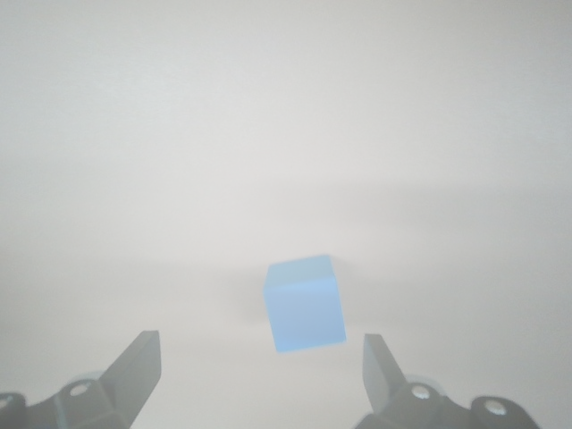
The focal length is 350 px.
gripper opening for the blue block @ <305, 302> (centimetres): 5.0
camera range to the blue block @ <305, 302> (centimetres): 23.0
